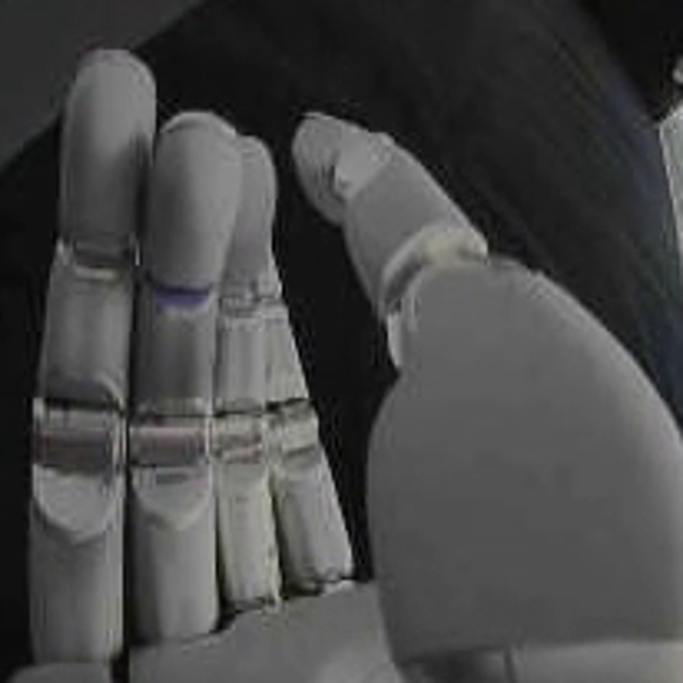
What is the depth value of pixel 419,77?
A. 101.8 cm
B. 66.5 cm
A. 101.8 cm
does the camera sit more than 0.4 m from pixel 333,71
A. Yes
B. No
A. Yes
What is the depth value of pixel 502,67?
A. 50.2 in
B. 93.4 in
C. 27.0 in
A. 50.2 in
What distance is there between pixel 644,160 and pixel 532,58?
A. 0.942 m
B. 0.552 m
A. 0.942 m
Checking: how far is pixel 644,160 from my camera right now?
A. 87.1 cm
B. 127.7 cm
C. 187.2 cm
C. 187.2 cm
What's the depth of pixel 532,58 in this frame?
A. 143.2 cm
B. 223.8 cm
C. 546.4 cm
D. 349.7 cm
A. 143.2 cm
